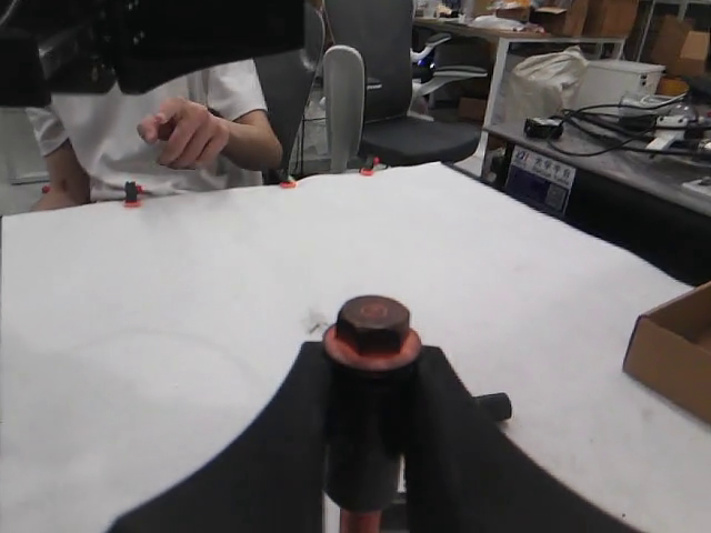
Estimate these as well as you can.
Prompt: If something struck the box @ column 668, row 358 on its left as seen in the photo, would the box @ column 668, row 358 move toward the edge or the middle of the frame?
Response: the edge

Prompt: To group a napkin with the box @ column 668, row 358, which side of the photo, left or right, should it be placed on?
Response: right

